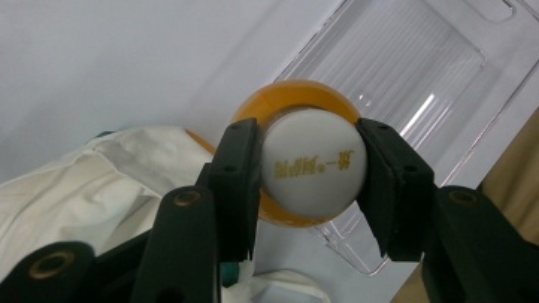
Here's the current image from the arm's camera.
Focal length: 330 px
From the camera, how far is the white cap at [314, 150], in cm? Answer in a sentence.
The white cap at [314, 150] lies at roughly 8.9 cm from the camera.
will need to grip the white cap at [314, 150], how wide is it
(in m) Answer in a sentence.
In reality, the white cap at [314, 150] is 0.029 m wide.
